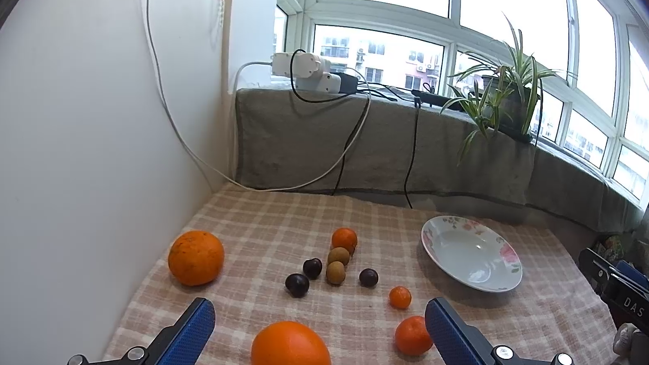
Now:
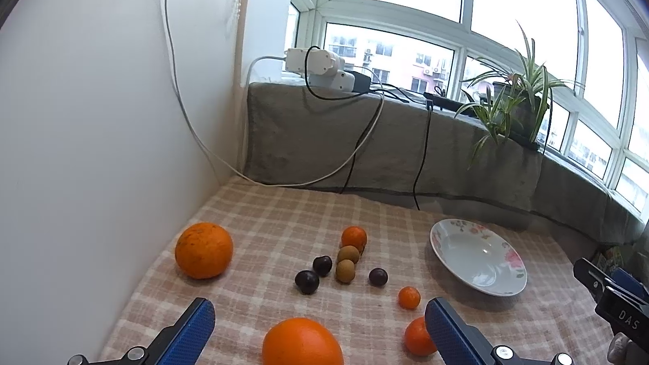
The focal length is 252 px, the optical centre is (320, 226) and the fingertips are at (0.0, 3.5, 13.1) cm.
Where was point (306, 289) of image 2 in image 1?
[296, 293]
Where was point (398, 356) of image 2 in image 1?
[389, 356]
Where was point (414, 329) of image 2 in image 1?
[405, 328]
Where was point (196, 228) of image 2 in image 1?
[188, 236]
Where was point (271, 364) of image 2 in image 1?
out of view
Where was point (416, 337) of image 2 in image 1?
[406, 337]
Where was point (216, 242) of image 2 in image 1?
[207, 249]
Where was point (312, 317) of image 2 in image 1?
[303, 320]
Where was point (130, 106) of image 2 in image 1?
[118, 121]
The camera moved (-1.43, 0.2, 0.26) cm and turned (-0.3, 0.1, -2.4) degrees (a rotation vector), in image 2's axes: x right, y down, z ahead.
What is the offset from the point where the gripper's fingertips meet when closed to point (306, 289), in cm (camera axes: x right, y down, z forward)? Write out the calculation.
Same point in image 1: (296, 293)
Lens distortion: small
With the camera's turn undone = (296, 293) rotated by (0.3, -0.1, 2.4) degrees = (293, 291)
Shift in x = 293 - 306 = -13 px
Pixels from centre = 293 - 320 = -27 px
Depth = (focal length * move right - pixels from centre * move ahead) / shift = (252 * (-1.43) - (-27) * 0.26) / (-13) = (-360.36 - (-7.02)) / (-13) = -353.34 / (-13) = 27.2 cm
Right of the camera ≈ -1.5 cm
Down from the camera ≈ 7.0 cm
From the fingertips = (right, down, depth) - fingertips = (-1.5, 7.0, 27.2) - (0.0, 3.5, 13.1) = (-1.5, 3.5, 14.1) cm
Would the fingertips close on that exact spot? no
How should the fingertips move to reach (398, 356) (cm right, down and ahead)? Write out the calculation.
Same point in image 1: (389, 356)
Lens distortion: too large to triangulate
Depth by eye ≈ 21.8 cm
Right of the camera ≈ 7.7 cm
Down from the camera ≈ 12.8 cm
From the fingertips = (right, down, depth) - fingertips = (7.7, 12.8, 21.8) - (0.0, 3.5, 13.1) = (7.7, 9.3, 8.7) cm
Would the fingertips close on that exact spot? no
